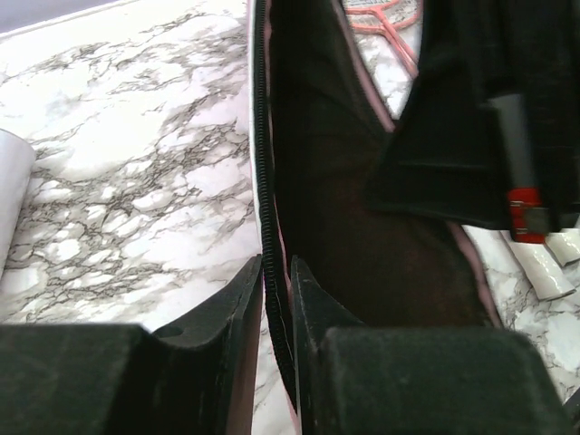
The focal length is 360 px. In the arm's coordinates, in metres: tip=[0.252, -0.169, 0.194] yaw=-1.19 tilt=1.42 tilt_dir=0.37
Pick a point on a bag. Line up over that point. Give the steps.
Bag: pixel (367, 197)
Going straight down, the gripper lands at: (277, 266)
Gap right in the picture ≈ 0.046 m
Gap up in the picture ≈ 0.044 m
Picture right, in the arm's axes = (cos(yaw), sin(yaw)) = (cos(-1.19), sin(-1.19)) = (0.372, -0.928)
Picture up, in the arm's axes = (-sin(yaw), cos(yaw)) = (0.928, 0.372)
Move = gap right × picture right + gap up × picture up = 0.046 × (0.372, -0.928) + 0.044 × (0.928, 0.372) = (0.058, -0.026) m
Target = tip + move = (0.252, -0.169) + (0.058, -0.026) = (0.310, -0.195) m
Distance to move = √(0.058² + (-0.026)²) = 0.064 m
Lined up already (within 0.02 m)? 0.064 ≥ 0.02, so no
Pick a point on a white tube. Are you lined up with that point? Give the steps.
White tube: pixel (545, 274)
Going straight down, the gripper lands at: (277, 266)
Gap right in the picture ≈ 0.254 m
Gap up in the picture ≈ 0.067 m, after correcting for the viewing angle (in raw pixels, the point is below the landing spot)
Picture right, in the arm's axes = (cos(yaw), sin(yaw)) = (cos(-1.19), sin(-1.19)) = (0.372, -0.928)
Picture up, in the arm's axes = (-sin(yaw), cos(yaw)) = (0.928, 0.372)
Move = gap right × picture right + gap up × picture up = 0.254 × (0.372, -0.928) + 0.067 × (0.928, 0.372) = (0.157, -0.211) m
Target = tip + move = (0.252, -0.169) + (0.157, -0.211) = (0.409, -0.380) m
Distance to move = √(0.157² + (-0.211)²) = 0.263 m
Lined up (within 0.02 m)? 0.263 ≥ 0.02, so no
